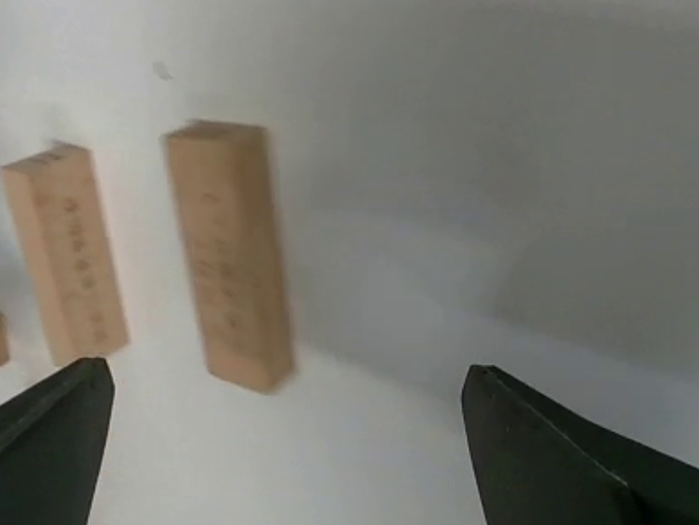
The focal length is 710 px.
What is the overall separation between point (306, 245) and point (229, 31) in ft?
0.19

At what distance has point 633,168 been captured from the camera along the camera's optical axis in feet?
0.44

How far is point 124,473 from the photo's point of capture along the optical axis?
0.30 meters

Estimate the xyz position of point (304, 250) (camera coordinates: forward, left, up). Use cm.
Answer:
(18.9, 1.2, 0.3)

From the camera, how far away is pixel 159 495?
295 millimetres

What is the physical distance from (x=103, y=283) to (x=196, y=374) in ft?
0.15

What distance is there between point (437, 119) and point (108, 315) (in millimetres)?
148

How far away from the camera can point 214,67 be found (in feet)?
0.59

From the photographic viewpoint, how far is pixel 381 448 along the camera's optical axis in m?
0.20

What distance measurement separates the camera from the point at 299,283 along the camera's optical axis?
195mm

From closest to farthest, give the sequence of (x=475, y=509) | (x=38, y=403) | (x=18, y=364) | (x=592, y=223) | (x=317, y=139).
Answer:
(x=38, y=403)
(x=592, y=223)
(x=317, y=139)
(x=475, y=509)
(x=18, y=364)

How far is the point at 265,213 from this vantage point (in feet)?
0.60

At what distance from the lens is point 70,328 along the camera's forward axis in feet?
0.76

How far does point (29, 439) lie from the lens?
0.325 feet

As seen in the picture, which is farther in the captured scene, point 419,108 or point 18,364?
point 18,364

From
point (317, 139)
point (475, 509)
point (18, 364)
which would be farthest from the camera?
point (18, 364)

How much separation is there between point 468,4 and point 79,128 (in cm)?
13.6

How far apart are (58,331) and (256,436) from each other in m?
0.08

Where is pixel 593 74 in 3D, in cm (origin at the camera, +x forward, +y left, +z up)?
(13.2, -4.4, 3.4)

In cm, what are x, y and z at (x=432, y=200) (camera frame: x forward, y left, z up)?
(16.2, -1.8, 1.4)

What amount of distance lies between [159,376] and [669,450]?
171mm

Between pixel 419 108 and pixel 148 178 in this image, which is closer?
pixel 419 108

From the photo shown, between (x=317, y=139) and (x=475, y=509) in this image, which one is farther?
(x=475, y=509)
